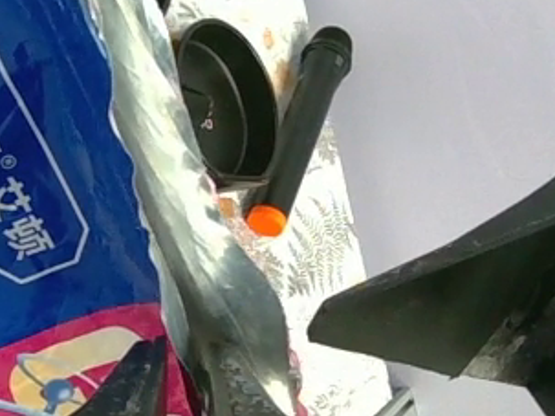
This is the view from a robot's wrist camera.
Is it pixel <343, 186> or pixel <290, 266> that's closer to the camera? Of pixel <343, 186> and pixel <290, 266>, the lower depth value goes to pixel <290, 266>.
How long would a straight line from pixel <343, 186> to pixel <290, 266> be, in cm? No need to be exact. From pixel <343, 186> to pixel <290, 266> it is 15 cm.
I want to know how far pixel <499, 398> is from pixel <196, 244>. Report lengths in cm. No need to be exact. The real-world distance between pixel <499, 398> and pixel <196, 244> is approximately 77 cm.
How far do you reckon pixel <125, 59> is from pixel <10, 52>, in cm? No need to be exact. Going straight from pixel <125, 59> to pixel <10, 52> covers 3 cm.
